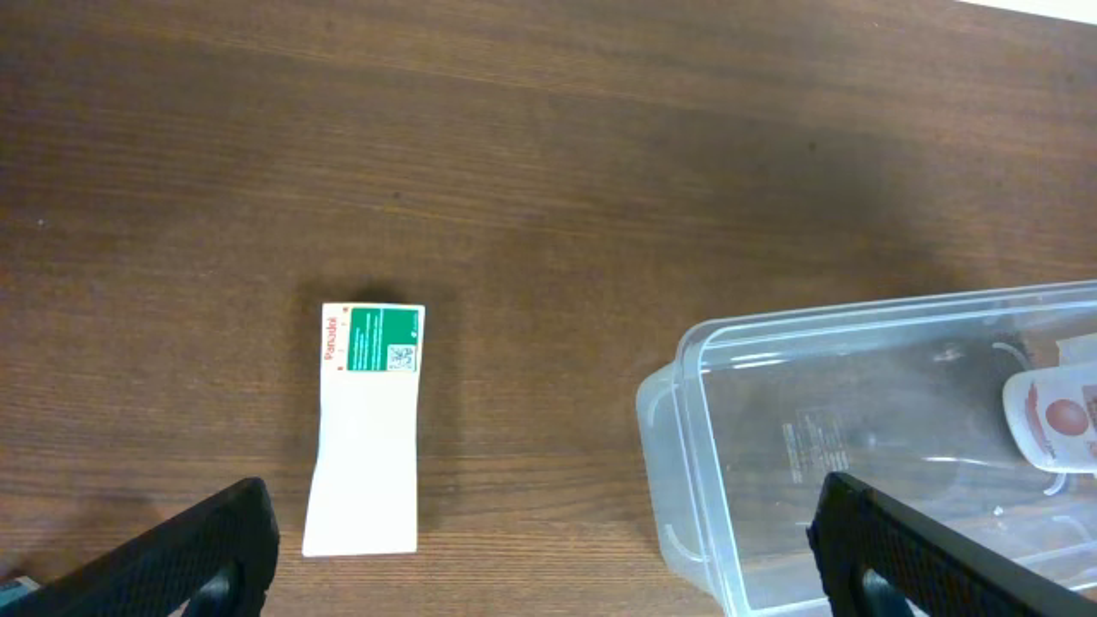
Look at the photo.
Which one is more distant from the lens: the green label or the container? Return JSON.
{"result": "container"}
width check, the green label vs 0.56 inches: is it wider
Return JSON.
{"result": true}
